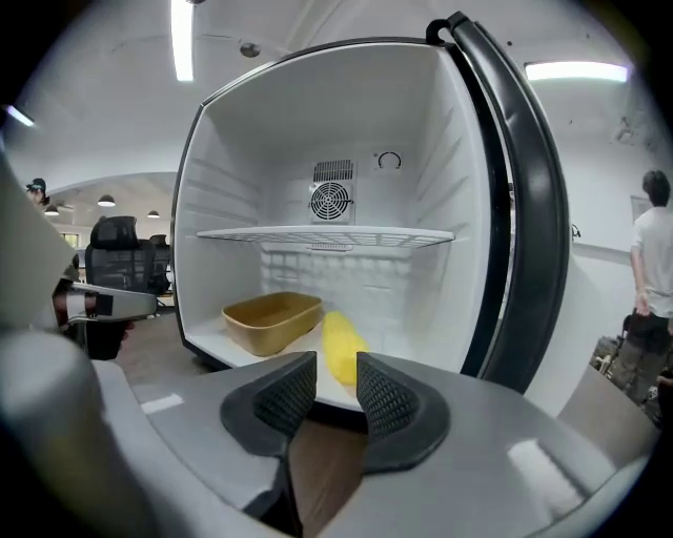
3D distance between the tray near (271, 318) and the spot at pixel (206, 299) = 13.1 centimeters
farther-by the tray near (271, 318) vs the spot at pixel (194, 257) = 8.9 centimeters
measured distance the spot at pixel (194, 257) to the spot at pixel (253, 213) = 17.5 centimeters
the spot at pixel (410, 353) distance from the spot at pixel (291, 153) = 47.6 centimeters
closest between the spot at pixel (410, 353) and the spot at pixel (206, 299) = the spot at pixel (410, 353)
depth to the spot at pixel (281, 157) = 33.3 centimeters
